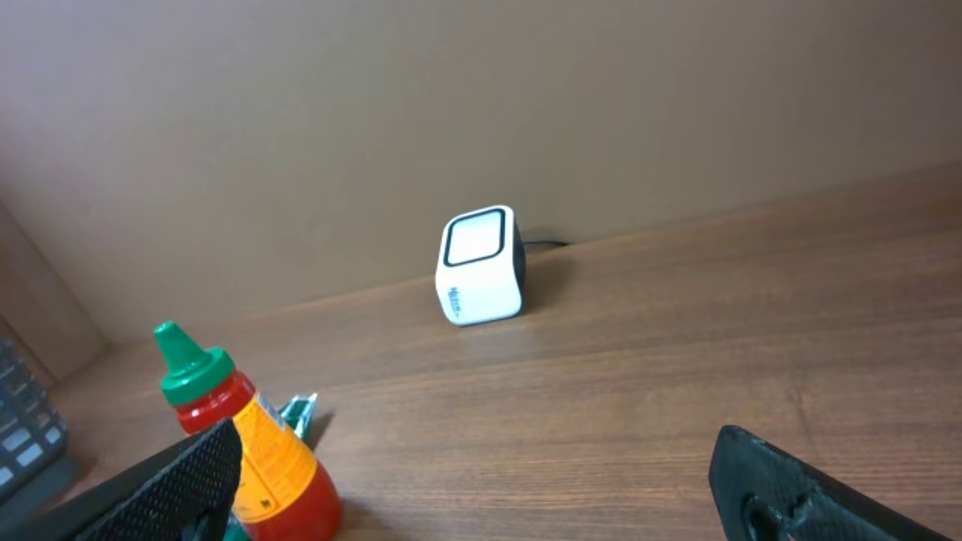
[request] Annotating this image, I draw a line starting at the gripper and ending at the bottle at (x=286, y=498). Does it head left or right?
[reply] left
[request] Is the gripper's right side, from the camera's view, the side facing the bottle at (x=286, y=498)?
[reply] no
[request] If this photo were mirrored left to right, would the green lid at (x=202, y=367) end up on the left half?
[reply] no
